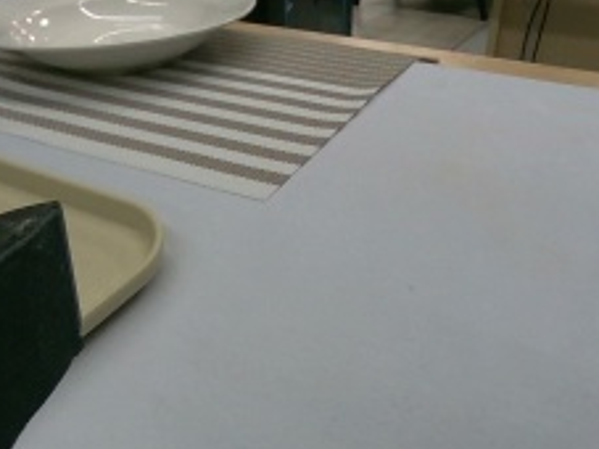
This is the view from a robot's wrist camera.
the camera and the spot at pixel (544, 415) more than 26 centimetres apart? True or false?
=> false
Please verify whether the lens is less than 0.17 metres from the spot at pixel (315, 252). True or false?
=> false
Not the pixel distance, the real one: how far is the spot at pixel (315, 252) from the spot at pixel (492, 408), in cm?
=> 9.4 centimetres
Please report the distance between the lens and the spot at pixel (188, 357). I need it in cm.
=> 18.8 centimetres
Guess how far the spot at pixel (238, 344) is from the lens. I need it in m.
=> 0.192 metres
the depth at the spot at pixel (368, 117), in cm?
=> 34.2 centimetres
